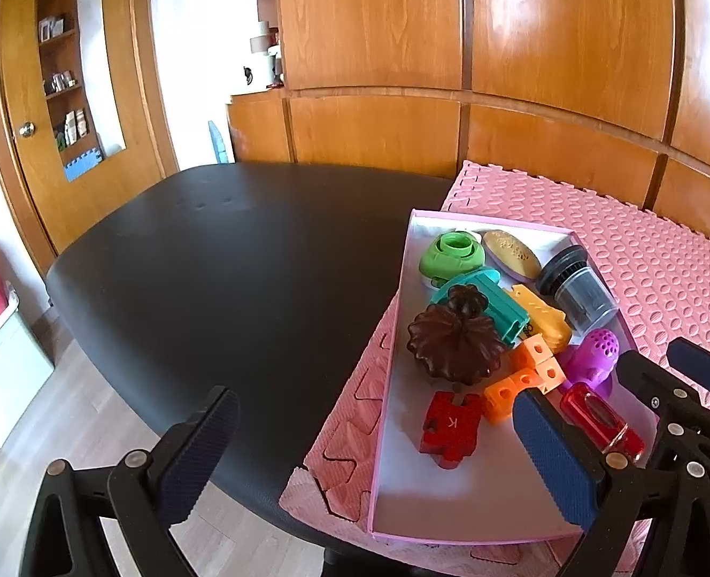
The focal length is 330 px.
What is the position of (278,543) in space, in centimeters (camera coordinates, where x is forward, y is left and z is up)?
(56.4, 18.4, -57.0)

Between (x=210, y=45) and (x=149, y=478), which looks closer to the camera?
(x=149, y=478)

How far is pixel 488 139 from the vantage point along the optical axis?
51.7 cm

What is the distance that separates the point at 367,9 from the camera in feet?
1.462

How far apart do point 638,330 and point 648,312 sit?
4.3 cm

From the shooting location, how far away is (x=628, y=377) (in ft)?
0.374

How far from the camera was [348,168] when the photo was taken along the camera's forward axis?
647 millimetres

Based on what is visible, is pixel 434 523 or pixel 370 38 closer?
pixel 434 523

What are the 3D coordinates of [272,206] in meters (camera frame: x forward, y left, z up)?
(0.529, 0.138, 0.137)

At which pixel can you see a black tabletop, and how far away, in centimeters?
(229, 261), 40.9 centimeters

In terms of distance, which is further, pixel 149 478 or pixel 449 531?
pixel 449 531

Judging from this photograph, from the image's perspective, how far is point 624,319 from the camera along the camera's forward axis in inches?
7.98

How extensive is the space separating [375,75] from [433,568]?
69.0cm

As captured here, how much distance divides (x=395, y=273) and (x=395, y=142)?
14.93 inches

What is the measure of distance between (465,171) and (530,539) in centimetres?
52.8

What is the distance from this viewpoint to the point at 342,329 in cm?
29.1

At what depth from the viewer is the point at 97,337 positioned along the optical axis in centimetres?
33.7

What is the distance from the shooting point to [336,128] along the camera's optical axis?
25.16 inches
